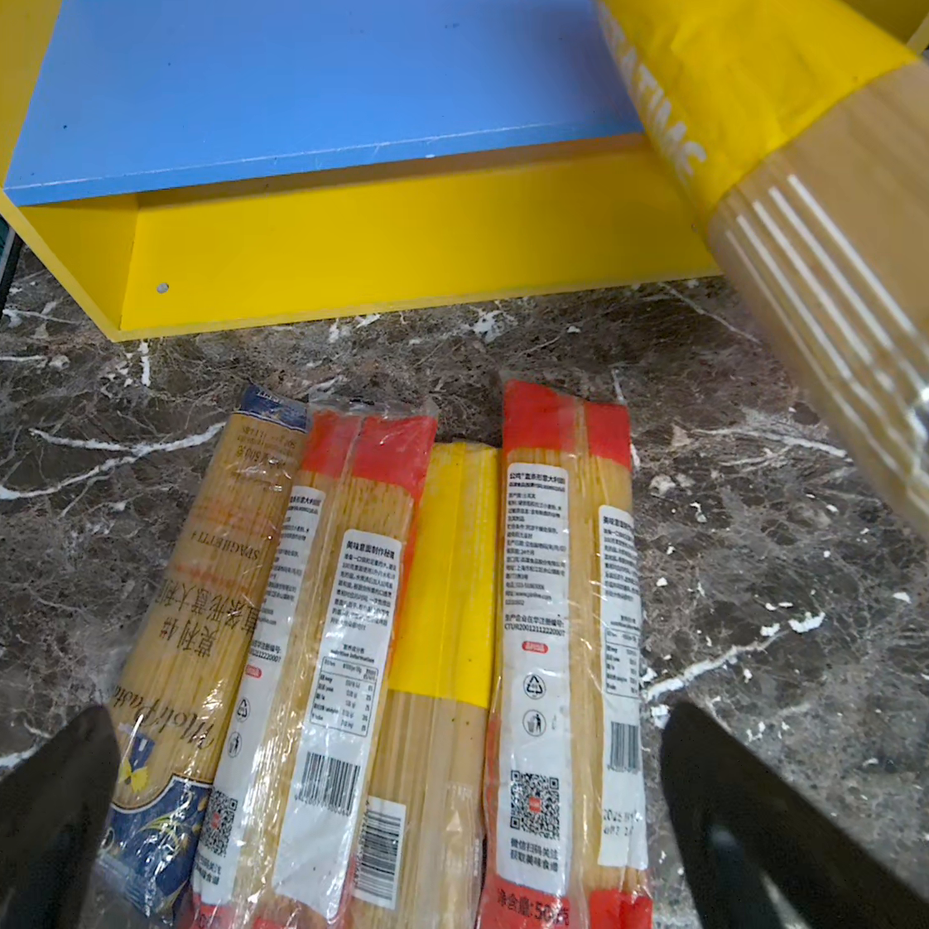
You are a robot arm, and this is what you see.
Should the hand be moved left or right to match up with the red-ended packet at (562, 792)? right
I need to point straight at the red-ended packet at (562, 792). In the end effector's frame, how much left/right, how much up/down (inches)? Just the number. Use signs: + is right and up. (3.2, -6.8)
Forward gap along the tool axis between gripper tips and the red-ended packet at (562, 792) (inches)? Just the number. 3.7
